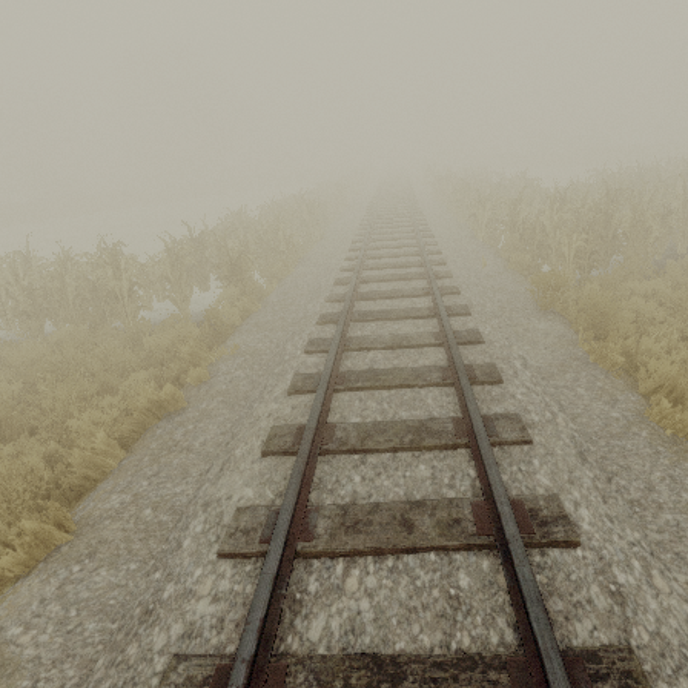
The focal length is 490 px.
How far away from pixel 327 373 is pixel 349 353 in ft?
3.75

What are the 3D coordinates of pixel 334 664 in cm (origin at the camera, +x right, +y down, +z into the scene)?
(-5, 171, 267)

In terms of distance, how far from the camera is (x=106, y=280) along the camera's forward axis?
999 cm

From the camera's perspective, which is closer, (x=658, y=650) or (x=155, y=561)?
(x=658, y=650)

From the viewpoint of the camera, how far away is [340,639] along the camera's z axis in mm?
2861

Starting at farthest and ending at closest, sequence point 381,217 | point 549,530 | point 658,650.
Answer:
point 381,217 → point 549,530 → point 658,650

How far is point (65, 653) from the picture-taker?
3.19 m

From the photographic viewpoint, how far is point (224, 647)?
9.56 ft

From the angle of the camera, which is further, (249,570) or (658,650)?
(249,570)

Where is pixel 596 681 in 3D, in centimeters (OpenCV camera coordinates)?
(126, 167, 240)

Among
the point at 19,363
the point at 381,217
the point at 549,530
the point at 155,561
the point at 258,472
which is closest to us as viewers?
the point at 549,530

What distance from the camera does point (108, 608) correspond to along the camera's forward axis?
346 cm

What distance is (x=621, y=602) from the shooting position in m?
2.83

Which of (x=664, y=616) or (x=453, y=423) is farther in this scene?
(x=453, y=423)

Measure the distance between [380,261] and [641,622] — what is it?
10.1m

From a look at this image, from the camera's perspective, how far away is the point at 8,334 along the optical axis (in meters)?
11.9

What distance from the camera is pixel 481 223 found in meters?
14.8

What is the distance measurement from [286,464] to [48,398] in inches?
162

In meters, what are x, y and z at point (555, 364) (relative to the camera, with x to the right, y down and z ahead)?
(2.73, 0.26, 6.17)

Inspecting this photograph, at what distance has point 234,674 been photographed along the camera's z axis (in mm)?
2505
